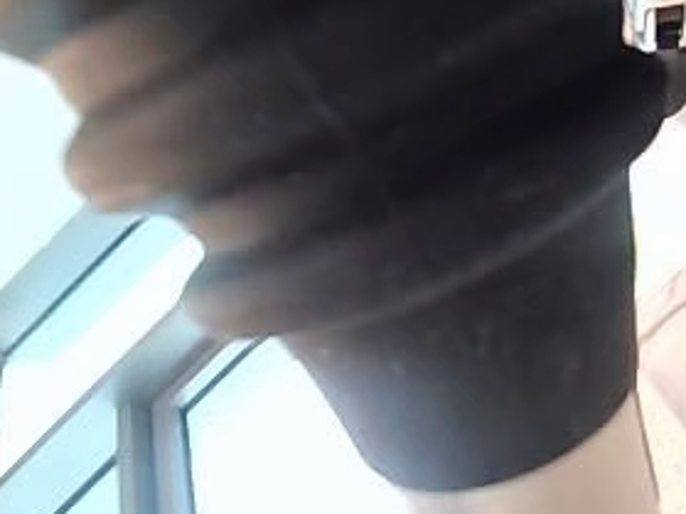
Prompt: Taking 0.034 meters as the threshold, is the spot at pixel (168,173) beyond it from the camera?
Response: yes

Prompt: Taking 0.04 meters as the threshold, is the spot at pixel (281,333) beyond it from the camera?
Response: yes

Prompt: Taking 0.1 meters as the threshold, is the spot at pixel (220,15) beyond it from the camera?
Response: no

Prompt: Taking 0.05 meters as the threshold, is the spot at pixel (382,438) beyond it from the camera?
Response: yes

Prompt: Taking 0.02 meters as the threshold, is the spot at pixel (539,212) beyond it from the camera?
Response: yes

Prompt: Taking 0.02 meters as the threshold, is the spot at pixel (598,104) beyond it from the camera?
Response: yes

